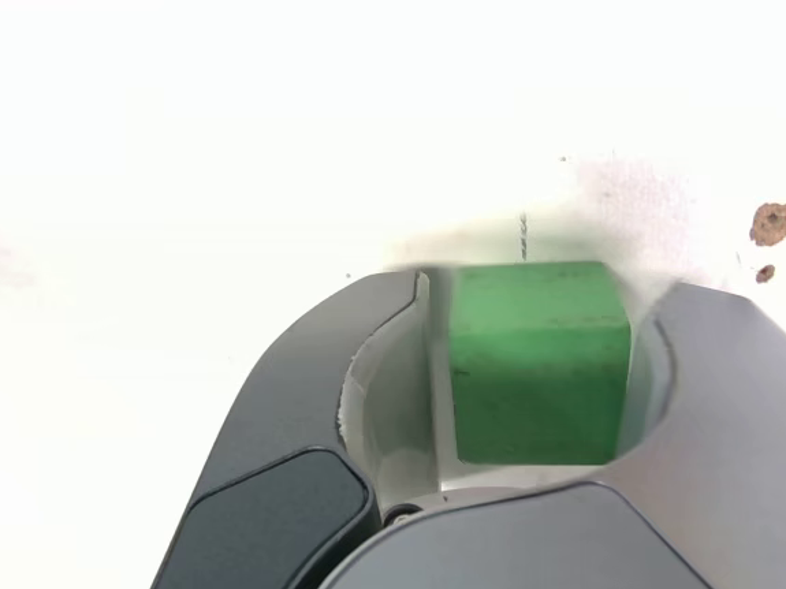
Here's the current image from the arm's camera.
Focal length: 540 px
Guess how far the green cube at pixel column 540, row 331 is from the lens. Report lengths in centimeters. 11.5 centimeters
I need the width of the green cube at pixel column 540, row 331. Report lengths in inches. 1.5 inches
